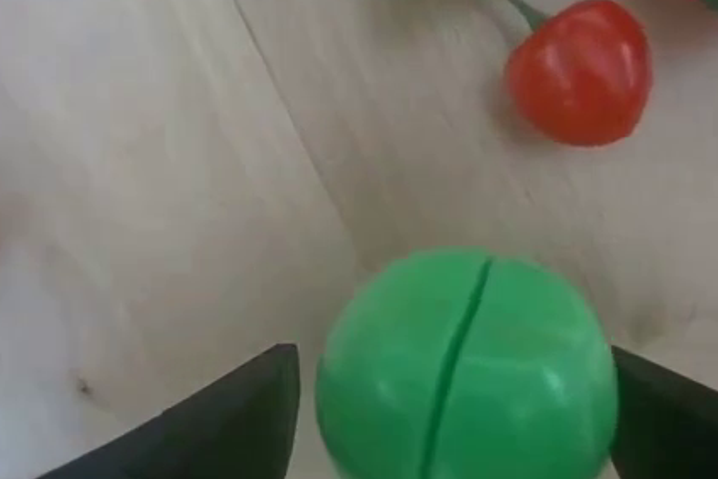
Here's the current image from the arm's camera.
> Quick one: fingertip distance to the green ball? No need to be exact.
0.03 m
